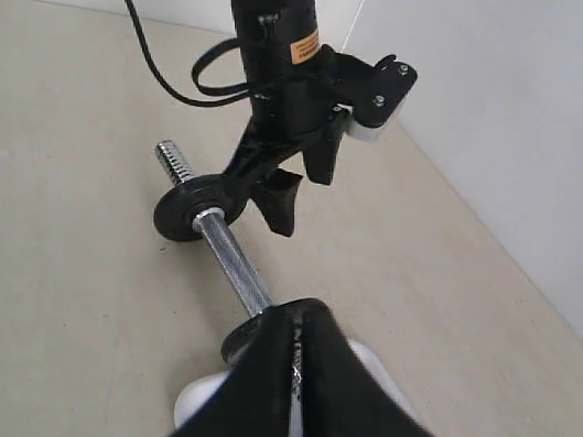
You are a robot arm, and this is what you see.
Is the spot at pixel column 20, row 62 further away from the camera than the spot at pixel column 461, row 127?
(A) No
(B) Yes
(A) No
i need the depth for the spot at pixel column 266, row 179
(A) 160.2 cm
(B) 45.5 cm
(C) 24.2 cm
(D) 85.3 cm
(B) 45.5 cm
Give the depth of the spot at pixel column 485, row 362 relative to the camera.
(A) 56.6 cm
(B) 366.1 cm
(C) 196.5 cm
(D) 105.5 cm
(A) 56.6 cm
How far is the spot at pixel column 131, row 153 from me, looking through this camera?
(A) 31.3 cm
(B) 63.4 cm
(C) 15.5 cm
(B) 63.4 cm
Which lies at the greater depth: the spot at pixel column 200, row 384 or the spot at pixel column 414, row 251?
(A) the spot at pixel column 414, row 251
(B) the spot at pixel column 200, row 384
(A) the spot at pixel column 414, row 251
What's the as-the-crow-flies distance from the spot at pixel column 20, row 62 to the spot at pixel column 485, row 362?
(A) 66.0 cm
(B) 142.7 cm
(A) 66.0 cm
